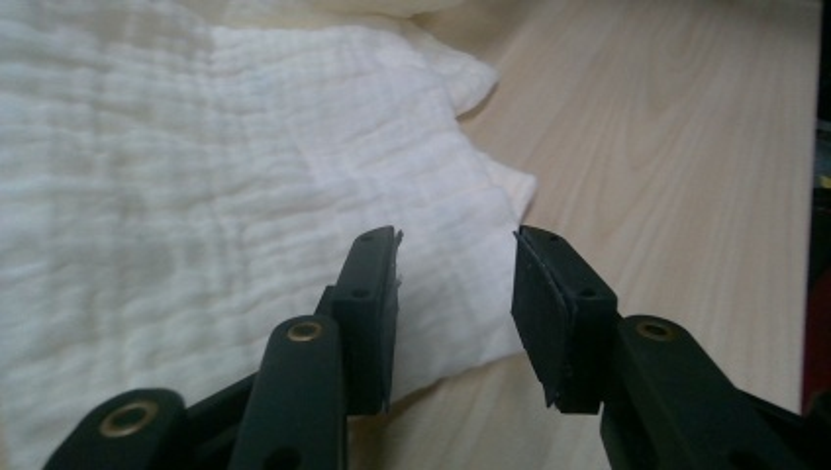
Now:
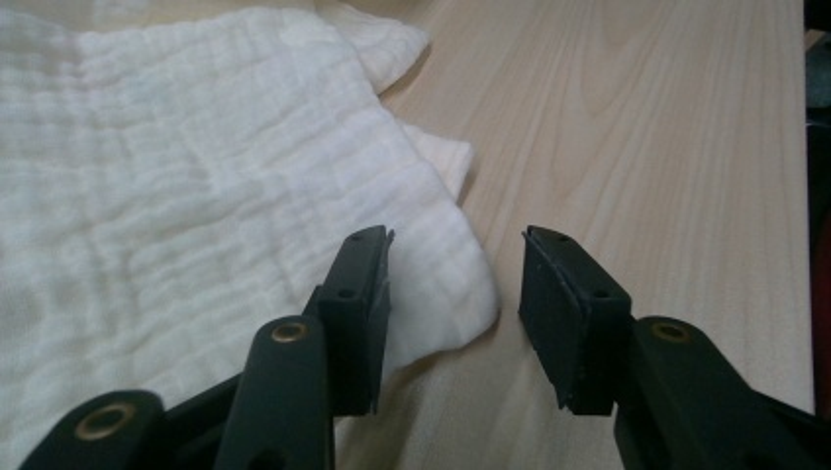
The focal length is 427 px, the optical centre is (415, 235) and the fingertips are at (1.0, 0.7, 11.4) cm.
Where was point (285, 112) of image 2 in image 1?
[379, 123]
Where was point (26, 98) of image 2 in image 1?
[171, 78]
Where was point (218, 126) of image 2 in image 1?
[321, 126]
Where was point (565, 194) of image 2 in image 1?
[607, 234]
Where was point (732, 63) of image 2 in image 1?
[753, 144]
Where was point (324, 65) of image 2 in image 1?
[417, 88]
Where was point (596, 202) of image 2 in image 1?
[632, 245]
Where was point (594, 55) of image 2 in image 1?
[639, 116]
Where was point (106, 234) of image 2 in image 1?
[227, 206]
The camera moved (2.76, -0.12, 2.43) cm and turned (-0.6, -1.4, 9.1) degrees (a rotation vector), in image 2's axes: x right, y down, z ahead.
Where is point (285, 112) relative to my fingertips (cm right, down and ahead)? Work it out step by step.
Match in image 1: (379, 123)
Lens distortion: small
Without the rotation = (379, 123) rotated by (0.6, 1.4, -9.1) degrees = (372, 125)
Parallax in x = 372 - 285 = 87 px
Pixels from centre = 372 - 415 = -43 px
Depth = (focal length · move right - pixels from centre · move ahead) / parallax = (427 · 2.76 - (-43) · 2.43) / 87 = (1178.52 - (-104.49)) / 87 = 1283.01 / 87 = 14.7 cm
Right of the camera = (x - centre x) · depth / focal length = (285 - 415) · 14.7 / 427 = -4.5 cm
Down from the camera = (y - centre y) · depth / focal length = (112 - 235) · 14.7 / 427 = -4.2 cm
Offset = (right, down, depth) - fingertips = (-4.5, -4.2, 14.7) - (1.0, 0.7, 11.4) = (-5.5, -4.9, 3.3) cm
Between the fingers? no
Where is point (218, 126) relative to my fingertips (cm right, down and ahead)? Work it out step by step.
Match in image 1: (321, 126)
Lens distortion: small
Without the rotation = (321, 126) rotated by (0.6, 1.4, -9.1) degrees = (315, 137)
Parallax in x = 315 - 218 = 97 px
Pixels from centre = 315 - 415 = -100 px
Depth = (focal length · move right - pixels from centre · move ahead) / parallax = (427 · 2.76 - (-100) · 2.43) / 97 = (1178.52 - (-243)) / 97 = 1421.52 / 97 = 14.7 cm
Right of the camera = (x - centre x) · depth / focal length = (218 - 415) · 14.7 / 427 = -6.8 cm
Down from the camera = (y - centre y) · depth / focal length = (126 - 235) · 14.7 / 427 = -3.8 cm
Offset = (right, down, depth) - fingertips = (-6.8, -3.8, 14.7) - (1.0, 0.7, 11.4) = (-7.8, -4.5, 3.3) cm
Between the fingers? no
